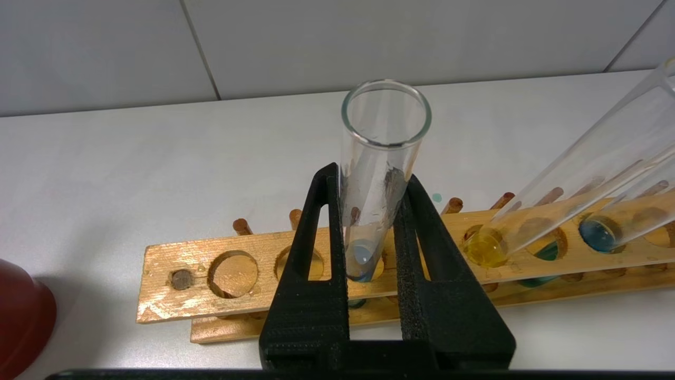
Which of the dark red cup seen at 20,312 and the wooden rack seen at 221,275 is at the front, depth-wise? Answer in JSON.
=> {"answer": "wooden rack"}
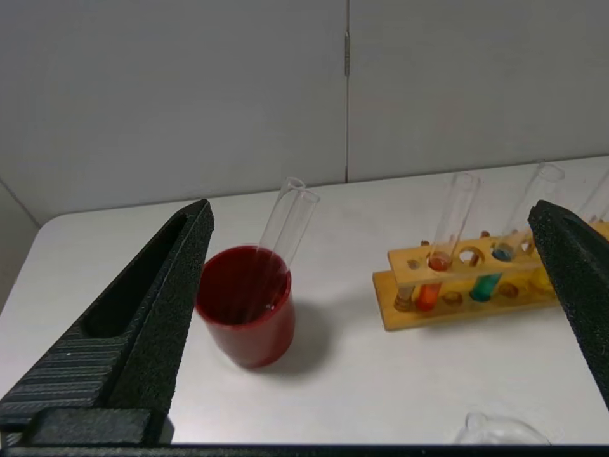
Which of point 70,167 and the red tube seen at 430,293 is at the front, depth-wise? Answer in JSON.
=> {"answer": "red tube seen at 430,293"}
